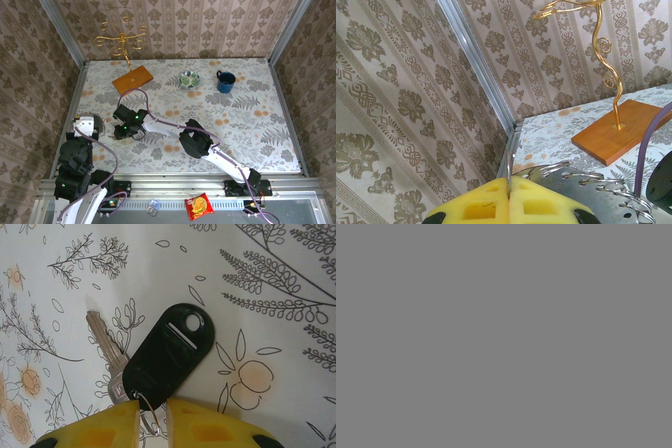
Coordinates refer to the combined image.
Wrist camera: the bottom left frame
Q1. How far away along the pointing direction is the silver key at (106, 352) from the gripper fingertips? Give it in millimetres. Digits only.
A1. 23

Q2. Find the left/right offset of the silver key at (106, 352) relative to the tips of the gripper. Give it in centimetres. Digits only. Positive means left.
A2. +2.1

